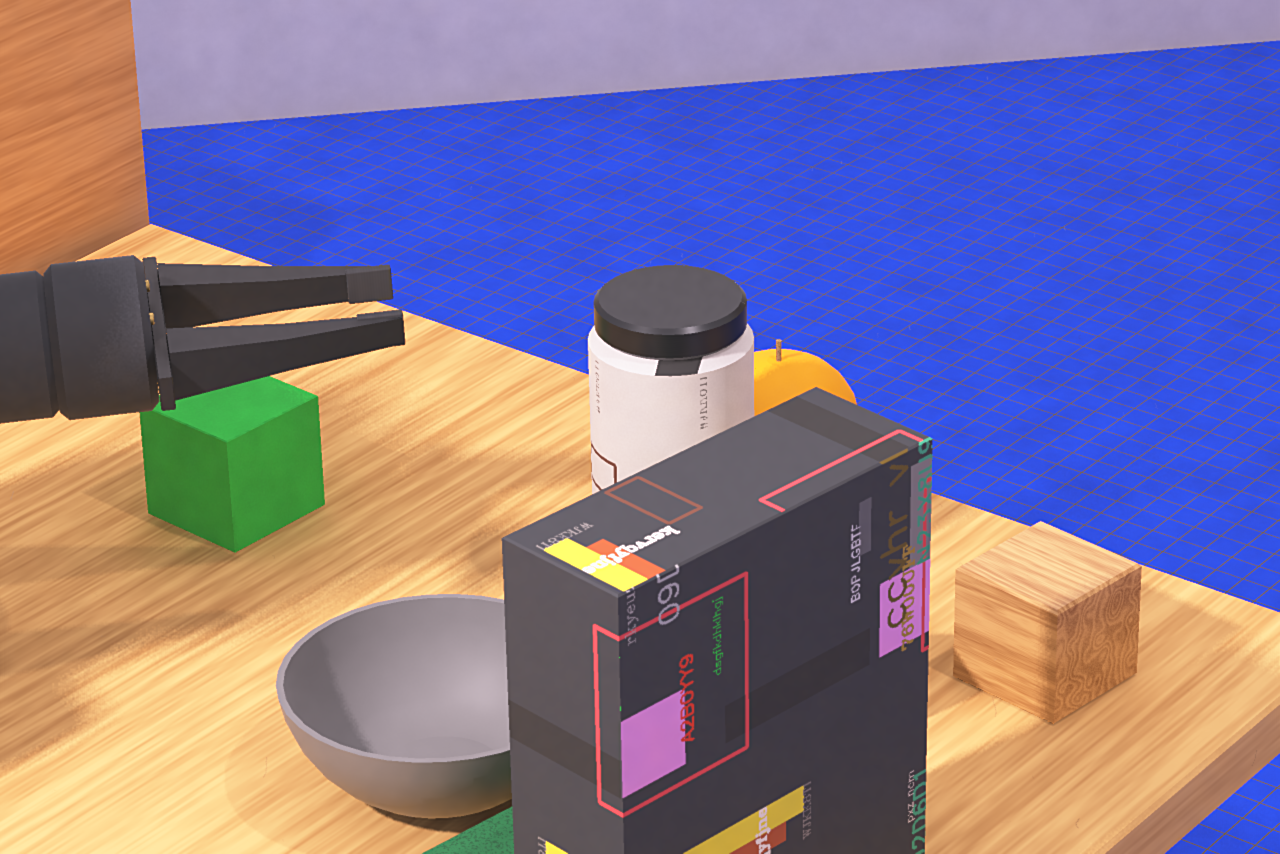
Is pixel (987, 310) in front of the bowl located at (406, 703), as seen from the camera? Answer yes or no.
No.

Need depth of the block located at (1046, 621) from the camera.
~1.65 meters.

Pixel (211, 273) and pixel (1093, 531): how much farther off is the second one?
~1.89 meters.

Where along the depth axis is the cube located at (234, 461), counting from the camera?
~1.79 meters.

